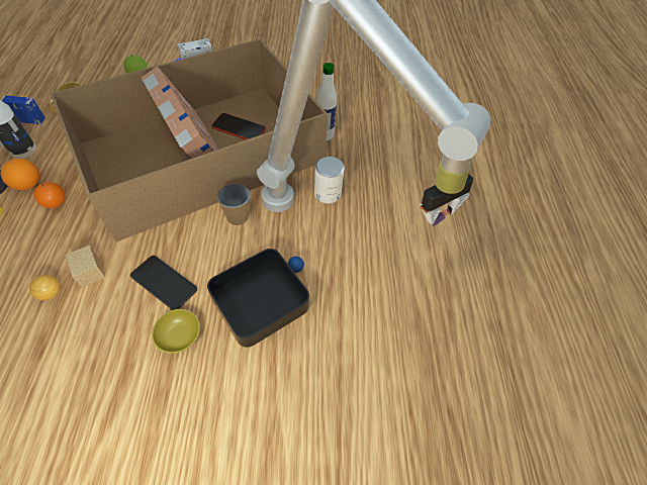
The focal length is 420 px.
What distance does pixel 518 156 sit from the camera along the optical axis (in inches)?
50.23

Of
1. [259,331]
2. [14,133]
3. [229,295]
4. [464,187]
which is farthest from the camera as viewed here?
[14,133]

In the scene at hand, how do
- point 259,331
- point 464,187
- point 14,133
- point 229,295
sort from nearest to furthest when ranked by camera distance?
1. point 464,187
2. point 259,331
3. point 229,295
4. point 14,133

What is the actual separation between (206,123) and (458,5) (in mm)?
1267

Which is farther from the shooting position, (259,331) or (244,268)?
(244,268)

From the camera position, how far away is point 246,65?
130.2 centimetres

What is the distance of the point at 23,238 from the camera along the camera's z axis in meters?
1.018

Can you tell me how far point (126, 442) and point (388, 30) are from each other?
845 mm

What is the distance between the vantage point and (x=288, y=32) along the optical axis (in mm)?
1611

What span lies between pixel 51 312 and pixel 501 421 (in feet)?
3.218

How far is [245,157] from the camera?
1041mm

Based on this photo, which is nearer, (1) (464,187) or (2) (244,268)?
(1) (464,187)

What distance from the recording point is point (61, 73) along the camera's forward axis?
1.397 m

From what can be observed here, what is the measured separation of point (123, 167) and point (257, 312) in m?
0.599

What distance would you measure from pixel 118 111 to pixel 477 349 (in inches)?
45.27

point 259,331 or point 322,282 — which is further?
point 322,282

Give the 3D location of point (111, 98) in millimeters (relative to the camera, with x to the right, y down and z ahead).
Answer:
(-592, -402, 1160)

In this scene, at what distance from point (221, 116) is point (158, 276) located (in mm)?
578

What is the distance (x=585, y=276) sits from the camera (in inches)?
40.82

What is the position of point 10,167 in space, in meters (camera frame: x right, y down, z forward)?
(-0.790, -0.190, 1.049)

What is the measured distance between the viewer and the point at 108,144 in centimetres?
121.2

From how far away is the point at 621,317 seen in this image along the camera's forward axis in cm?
97.6

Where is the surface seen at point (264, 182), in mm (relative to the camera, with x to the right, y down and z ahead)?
(-147, -150, 1032)
